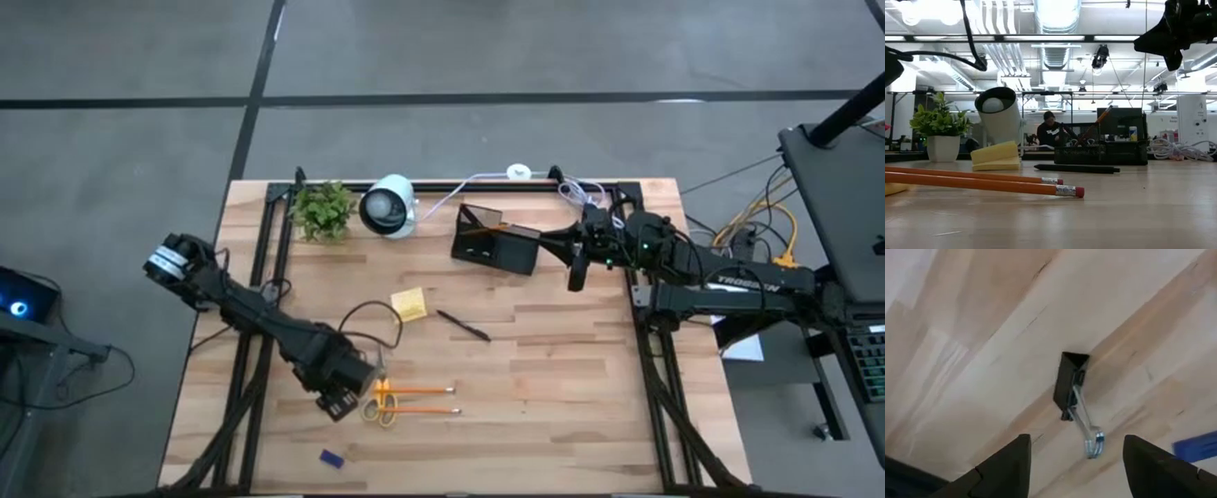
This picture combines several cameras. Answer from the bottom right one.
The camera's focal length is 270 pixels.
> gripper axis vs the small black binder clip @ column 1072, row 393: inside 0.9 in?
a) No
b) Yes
b) Yes
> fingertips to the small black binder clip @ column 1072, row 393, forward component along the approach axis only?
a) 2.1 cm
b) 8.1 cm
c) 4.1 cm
c) 4.1 cm
